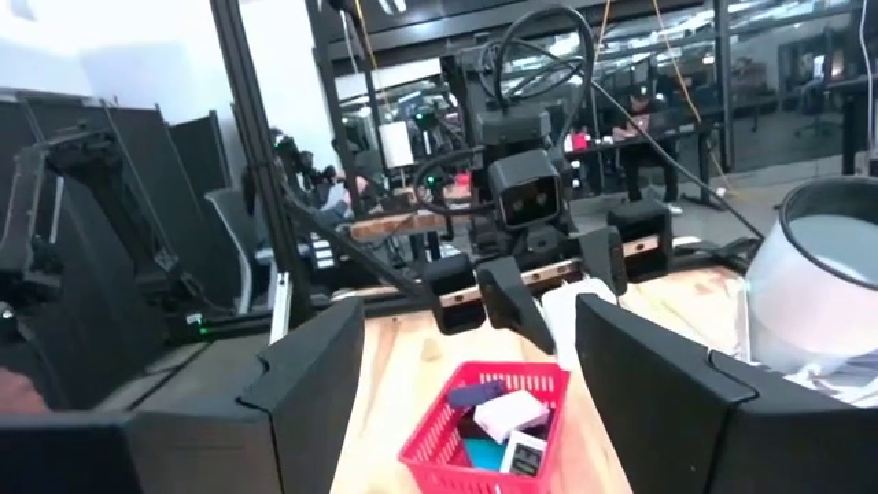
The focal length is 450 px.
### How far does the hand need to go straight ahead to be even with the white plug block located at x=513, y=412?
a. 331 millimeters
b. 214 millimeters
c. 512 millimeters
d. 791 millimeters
b

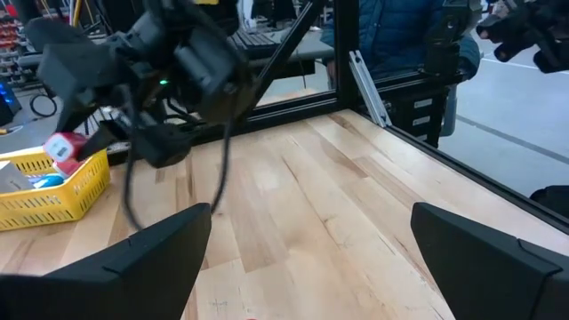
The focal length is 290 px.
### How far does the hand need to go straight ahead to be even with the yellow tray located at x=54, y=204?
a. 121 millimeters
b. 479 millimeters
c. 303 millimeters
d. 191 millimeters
d

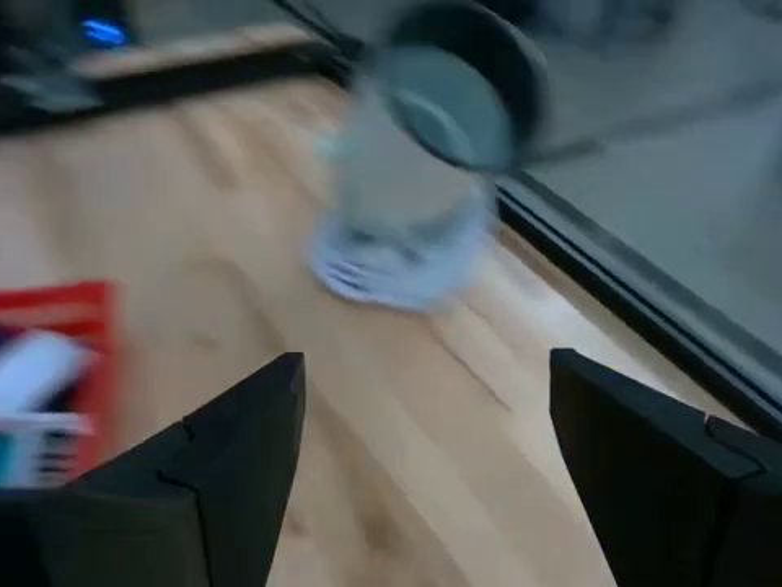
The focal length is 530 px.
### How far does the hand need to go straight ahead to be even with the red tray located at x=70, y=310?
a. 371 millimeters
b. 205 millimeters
b

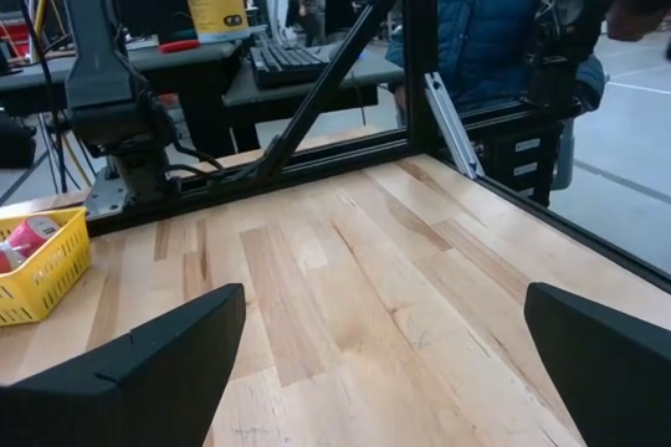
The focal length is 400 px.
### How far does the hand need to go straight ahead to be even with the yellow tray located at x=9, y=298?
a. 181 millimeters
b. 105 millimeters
a

